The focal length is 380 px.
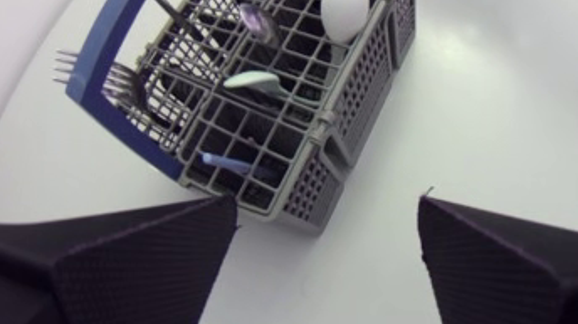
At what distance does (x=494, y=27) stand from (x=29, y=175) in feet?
1.937

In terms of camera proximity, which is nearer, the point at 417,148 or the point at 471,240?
the point at 471,240

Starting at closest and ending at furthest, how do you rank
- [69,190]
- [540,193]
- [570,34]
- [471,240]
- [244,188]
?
1. [471,240]
2. [244,188]
3. [540,193]
4. [570,34]
5. [69,190]

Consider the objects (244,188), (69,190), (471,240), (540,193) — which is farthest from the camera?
(69,190)

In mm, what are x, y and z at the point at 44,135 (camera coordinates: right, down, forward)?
(-340, -23, 449)

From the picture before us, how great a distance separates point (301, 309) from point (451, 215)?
0.241 metres

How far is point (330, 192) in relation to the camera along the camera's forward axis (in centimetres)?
27.5

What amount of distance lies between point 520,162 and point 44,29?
701 millimetres

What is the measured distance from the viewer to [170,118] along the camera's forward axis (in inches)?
9.41

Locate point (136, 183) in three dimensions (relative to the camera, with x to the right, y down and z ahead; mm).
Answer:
(-158, 26, 375)

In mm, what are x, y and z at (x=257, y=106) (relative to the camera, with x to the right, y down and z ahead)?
(-18, -32, 217)

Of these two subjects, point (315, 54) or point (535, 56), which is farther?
point (535, 56)

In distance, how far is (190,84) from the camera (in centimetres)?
23.5

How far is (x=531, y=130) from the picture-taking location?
27.2 centimetres

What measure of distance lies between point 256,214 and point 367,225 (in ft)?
0.420

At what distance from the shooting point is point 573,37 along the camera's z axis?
0.908 feet

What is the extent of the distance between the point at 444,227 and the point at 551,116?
0.880 feet

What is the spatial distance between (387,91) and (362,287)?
0.164m

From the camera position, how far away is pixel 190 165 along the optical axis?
218 mm

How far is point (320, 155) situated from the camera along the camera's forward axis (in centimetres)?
22.2

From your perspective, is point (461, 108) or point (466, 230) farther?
point (461, 108)

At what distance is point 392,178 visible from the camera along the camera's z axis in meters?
0.300

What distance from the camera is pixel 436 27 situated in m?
0.325
